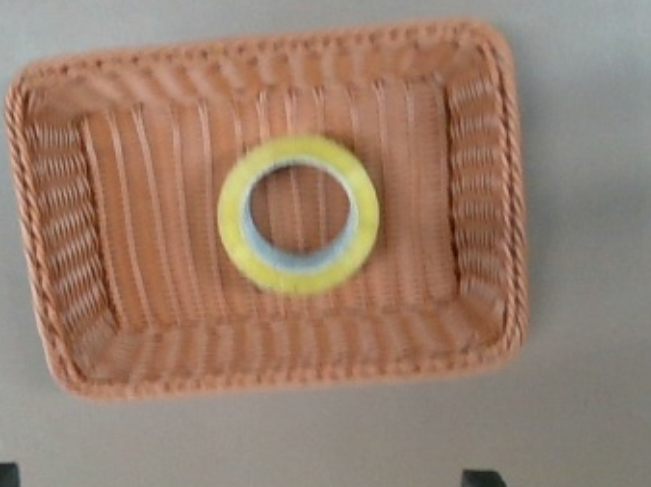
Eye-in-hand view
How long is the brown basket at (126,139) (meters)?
0.348

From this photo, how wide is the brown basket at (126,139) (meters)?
0.243

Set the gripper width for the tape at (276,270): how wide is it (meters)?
0.114

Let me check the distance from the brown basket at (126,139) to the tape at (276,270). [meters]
0.154

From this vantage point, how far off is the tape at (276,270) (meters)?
0.537

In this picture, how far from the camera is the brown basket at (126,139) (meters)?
0.569

